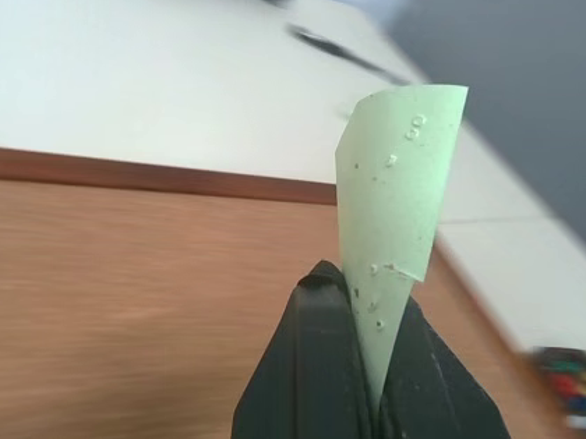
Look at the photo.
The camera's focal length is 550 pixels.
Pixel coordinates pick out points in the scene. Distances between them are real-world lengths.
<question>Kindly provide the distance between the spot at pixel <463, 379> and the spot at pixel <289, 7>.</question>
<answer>61.5 centimetres</answer>
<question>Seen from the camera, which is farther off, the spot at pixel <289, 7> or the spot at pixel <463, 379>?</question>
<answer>the spot at pixel <289, 7></answer>
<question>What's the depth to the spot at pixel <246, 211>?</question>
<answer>29.0 centimetres</answer>
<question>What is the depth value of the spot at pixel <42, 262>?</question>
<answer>20.8 centimetres</answer>
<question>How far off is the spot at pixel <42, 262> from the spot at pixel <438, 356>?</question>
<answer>18.0 centimetres</answer>
